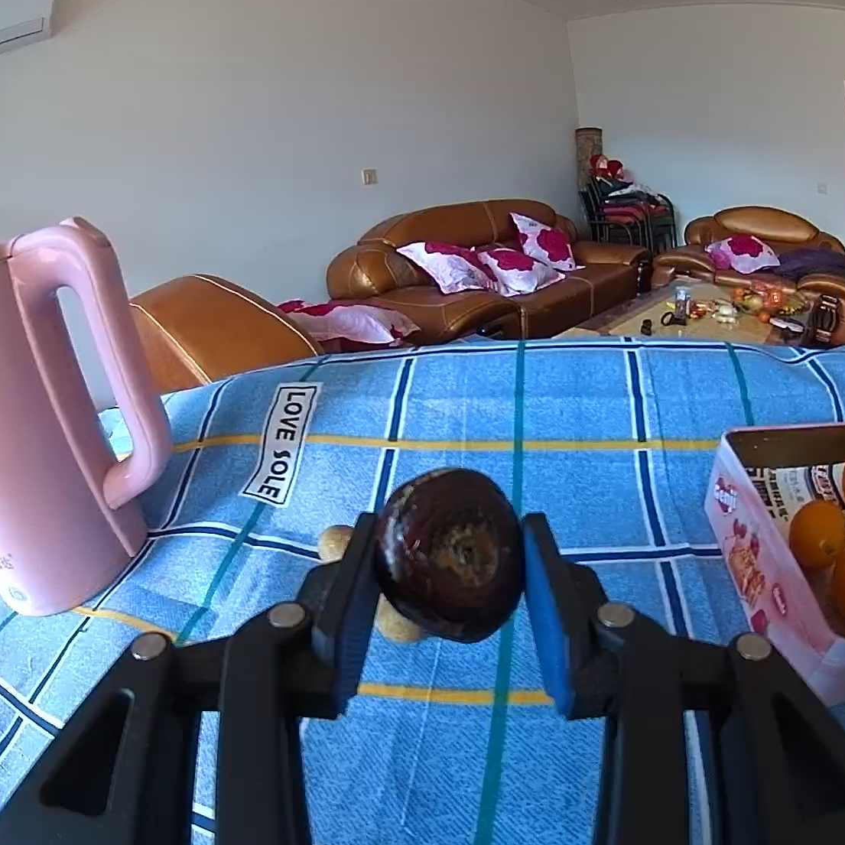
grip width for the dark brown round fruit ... 1.3 in.
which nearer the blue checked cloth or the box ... The box.
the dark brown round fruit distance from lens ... 3.8 in.
